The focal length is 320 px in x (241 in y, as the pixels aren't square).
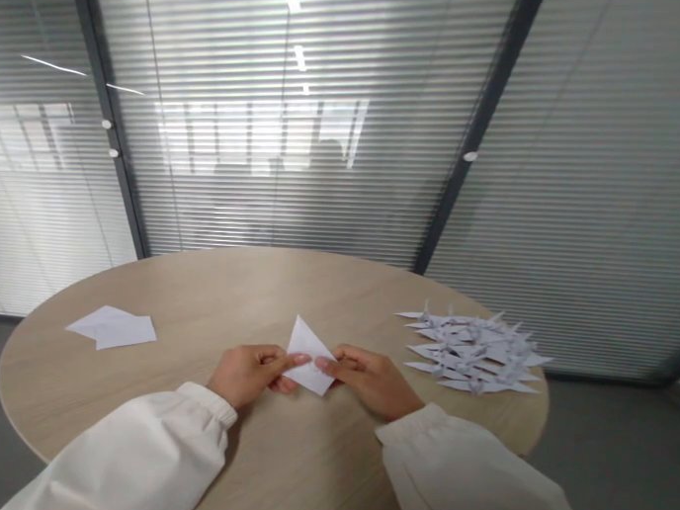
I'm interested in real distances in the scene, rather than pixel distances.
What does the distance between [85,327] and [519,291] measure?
1.38m

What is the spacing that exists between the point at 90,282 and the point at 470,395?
28.02 inches

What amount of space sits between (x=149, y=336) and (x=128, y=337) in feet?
0.10

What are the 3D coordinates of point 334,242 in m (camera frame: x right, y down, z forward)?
(-0.038, -0.087, 1.834)

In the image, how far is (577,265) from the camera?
4.353ft

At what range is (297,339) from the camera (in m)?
0.34

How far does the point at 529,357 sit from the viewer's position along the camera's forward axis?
0.51 metres

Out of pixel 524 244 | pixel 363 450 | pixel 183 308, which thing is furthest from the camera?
pixel 524 244

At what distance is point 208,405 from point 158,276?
519mm

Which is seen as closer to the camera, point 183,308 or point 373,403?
point 373,403

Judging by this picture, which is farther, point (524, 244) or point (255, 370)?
point (524, 244)

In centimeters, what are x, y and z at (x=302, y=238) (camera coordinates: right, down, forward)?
(-21.2, -12.4, 184.4)

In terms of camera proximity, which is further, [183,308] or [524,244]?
[524,244]

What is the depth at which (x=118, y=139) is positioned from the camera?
997mm

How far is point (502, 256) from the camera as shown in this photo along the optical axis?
1277 millimetres

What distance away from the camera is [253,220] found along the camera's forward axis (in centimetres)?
196.7

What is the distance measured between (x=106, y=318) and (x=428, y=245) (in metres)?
1.10

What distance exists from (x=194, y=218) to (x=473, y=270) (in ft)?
4.90

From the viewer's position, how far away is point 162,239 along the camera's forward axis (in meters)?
1.19

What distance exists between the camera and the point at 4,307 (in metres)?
1.37

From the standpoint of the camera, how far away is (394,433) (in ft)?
0.91

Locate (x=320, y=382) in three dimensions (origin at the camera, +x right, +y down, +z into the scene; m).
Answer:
(-0.017, 0.184, 0.329)

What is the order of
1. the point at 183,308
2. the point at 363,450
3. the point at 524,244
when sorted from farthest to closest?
the point at 524,244
the point at 183,308
the point at 363,450
